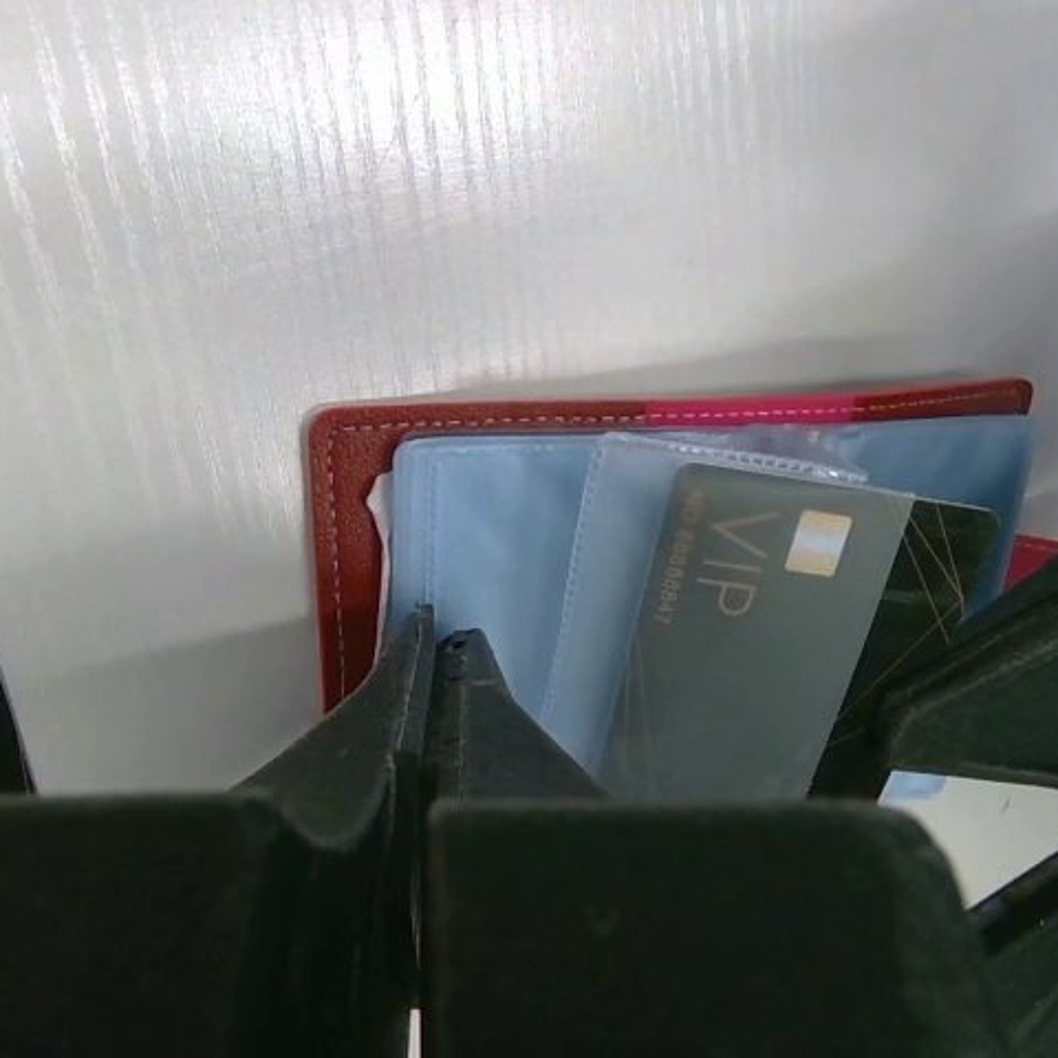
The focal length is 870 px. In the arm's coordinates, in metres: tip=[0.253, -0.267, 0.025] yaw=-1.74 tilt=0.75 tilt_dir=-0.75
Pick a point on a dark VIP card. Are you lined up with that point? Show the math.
Dark VIP card: at (772, 567)
Spot straight below the gripper: (427, 626)
Error right in the image ≈ 0.047 m
Error up in the image ≈ 0.015 m
Image right, in the arm's axes = (cos(yaw), sin(yaw)) = (cos(-1.74), sin(-1.74)) = (-0.168, -0.986)
Image up, in the arm's axes = (-sin(yaw), cos(yaw)) = (0.986, -0.168)
Move = error right · image right + error up · image up = 0.047 · (-0.168, -0.986) + 0.015 · (0.986, -0.168) = (0.007, -0.049) m
Goal = tip + move = (0.253, -0.267) + (0.007, -0.049) = (0.260, -0.316) m
Distance to move = √(0.007² + (-0.049)²) = 0.049 m
Lined up (within 0.02 m)? 0.049 ≥ 0.02, so no
